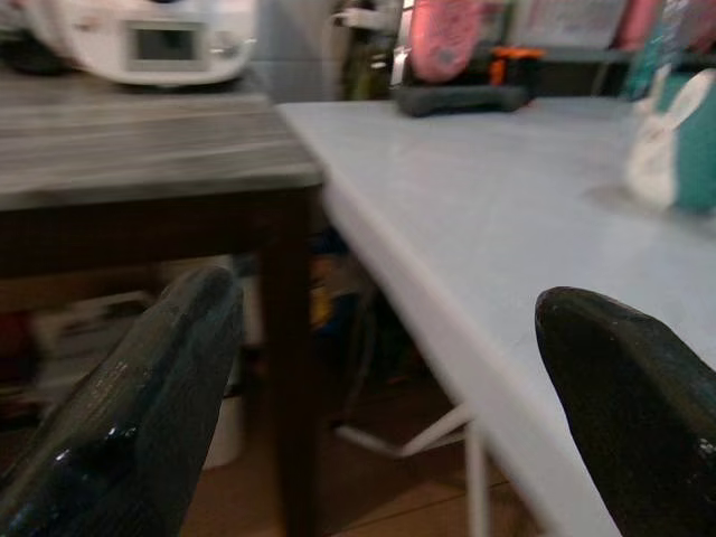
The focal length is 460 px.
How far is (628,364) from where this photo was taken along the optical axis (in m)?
0.071

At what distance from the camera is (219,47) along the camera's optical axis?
70.4 cm

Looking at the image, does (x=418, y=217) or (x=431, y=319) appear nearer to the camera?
(x=431, y=319)

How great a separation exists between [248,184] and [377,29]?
20.32 inches

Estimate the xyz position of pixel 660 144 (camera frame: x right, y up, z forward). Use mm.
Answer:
(220, 91, 335)

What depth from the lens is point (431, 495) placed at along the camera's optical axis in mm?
897

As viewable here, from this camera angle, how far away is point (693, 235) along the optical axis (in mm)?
351

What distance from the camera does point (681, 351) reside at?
69mm

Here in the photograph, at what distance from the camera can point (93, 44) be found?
2.176 ft

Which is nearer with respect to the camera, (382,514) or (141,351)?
(141,351)

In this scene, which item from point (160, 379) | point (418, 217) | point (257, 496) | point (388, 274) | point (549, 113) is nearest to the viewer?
point (160, 379)

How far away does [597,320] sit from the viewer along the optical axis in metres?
0.081

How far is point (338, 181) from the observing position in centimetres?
42.6

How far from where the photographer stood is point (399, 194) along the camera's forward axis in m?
0.406

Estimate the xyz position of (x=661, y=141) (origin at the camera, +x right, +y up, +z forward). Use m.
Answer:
(0.221, 0.093, 0.334)

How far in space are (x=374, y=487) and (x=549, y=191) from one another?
28.23 inches

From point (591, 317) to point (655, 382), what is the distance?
19mm

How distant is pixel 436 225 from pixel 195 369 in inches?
11.59

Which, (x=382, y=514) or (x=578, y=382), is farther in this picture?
(x=382, y=514)

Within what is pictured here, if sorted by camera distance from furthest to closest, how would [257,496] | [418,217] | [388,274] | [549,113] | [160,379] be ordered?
[257,496]
[549,113]
[418,217]
[388,274]
[160,379]

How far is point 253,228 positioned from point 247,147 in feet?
0.370

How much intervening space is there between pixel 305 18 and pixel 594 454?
3.579 feet

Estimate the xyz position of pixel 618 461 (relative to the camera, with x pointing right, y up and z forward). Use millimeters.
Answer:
(41, -31, 73)
